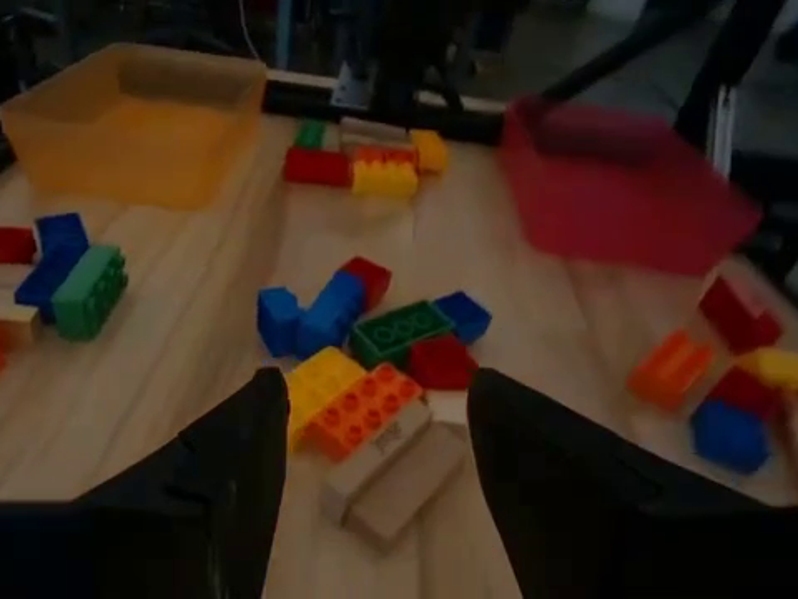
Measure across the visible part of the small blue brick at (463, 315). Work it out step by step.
Real size: about 3.8 cm
Edges: (444, 296), (483, 335)
Size in pixels = sqrt((483 - 444)^2 + (335 - 296)^2) = 55 px
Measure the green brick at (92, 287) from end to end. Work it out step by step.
Real size: about 6.9 cm
Edges: (61, 335), (118, 249)
Size in pixels = sqrt((118 - 61)^2 + (335 - 249)^2) = 103 px
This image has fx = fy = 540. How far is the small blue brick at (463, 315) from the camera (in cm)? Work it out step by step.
Distance = focal length * real size / size in pixels = 540 * 3.8 / 55 = 37.3 cm
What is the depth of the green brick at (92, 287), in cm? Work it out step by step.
Distance = focal length * real size / size in pixels = 540 * 6.9 / 103 = 36.2 cm
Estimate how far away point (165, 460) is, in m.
0.067
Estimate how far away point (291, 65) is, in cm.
299.1
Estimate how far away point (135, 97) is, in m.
0.670
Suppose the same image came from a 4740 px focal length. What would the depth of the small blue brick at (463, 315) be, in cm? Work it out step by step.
Distance = focal length * real size / size in pixels = 4740 * 3.8 / 55 = 327.5 cm
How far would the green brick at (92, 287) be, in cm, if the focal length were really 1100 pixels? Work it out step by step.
Distance = focal length * real size / size in pixels = 1100 * 6.9 / 103 = 73.7 cm
